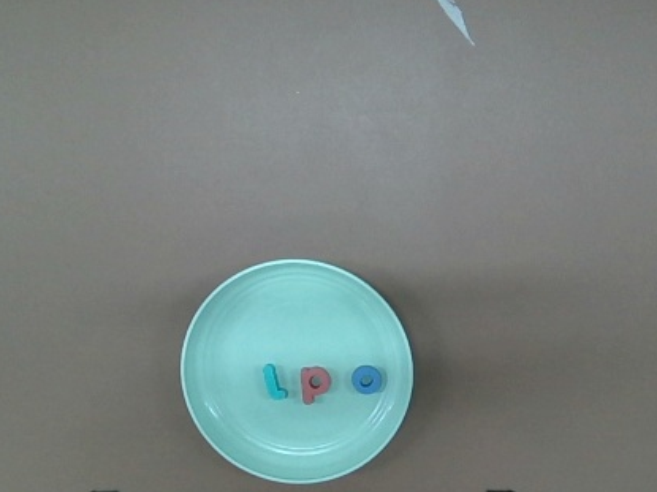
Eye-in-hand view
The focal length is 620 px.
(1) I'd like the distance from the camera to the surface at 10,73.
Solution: 21.0 in
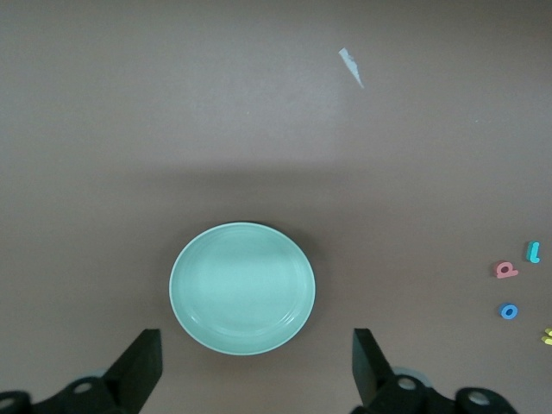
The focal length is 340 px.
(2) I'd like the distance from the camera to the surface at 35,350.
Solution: 19.2 in
